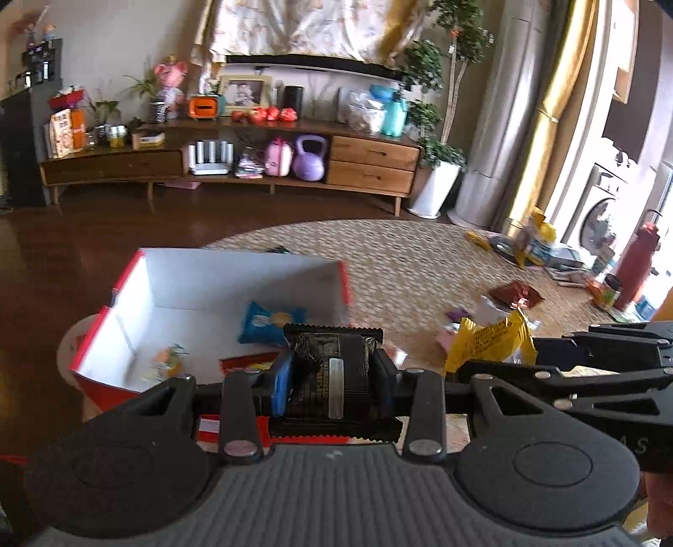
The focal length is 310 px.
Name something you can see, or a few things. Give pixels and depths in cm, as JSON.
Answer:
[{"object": "blue packet", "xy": [269, 322], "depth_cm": 40.4}, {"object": "black packet", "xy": [330, 370], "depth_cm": 12.5}, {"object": "small orange-green packet", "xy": [166, 364], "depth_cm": 32.6}, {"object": "box", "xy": [202, 290], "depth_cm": 42.3}]

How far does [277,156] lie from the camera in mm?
1656

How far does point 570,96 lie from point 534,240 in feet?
4.590

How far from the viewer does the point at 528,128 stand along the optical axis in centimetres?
148.1

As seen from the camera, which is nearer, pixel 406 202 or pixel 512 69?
pixel 512 69

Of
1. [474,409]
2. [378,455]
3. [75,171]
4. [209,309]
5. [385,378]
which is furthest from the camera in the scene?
[75,171]

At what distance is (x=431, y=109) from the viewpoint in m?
1.667

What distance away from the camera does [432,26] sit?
1.366 metres

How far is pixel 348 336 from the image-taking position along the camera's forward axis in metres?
0.143

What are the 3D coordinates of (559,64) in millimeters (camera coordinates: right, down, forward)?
(1269, -1217, 1098)

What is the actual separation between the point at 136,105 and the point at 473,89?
2.209 meters

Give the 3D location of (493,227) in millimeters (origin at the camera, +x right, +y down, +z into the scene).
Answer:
(1045, -346, 1859)

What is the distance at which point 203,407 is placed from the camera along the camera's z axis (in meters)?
0.086

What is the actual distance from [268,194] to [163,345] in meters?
1.672

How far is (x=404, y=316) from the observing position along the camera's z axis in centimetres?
50.9

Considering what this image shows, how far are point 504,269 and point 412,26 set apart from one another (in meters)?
1.616

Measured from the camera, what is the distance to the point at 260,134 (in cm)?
179.2

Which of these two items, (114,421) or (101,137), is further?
(101,137)
